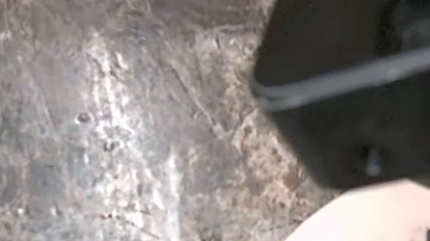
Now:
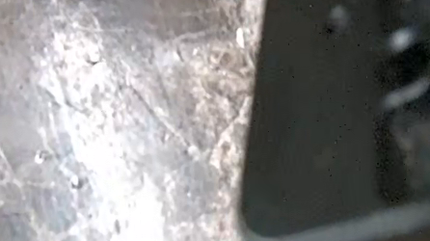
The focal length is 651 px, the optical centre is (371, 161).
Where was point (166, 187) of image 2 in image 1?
[189, 159]
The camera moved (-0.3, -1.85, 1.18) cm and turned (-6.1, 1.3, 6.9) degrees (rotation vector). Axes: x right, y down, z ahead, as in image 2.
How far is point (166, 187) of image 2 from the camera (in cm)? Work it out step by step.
In image 1: (189, 159)
Lens distortion: small
Without the rotation = (189, 159) rotated by (6.1, -1.3, -6.9) degrees = (169, 112)
Shift in y = 112 - 187 = -75 px
Pixels from centre = 112 - 161 = -49 px
Depth = (focal length · move down - pixels from centre · move ahead) / shift = (651 · (-1.85) - (-49) · 1.18) / (-75) = (-1204.35 - (-57.82)) / (-75) = -1146.53 / (-75) = 15.3 cm
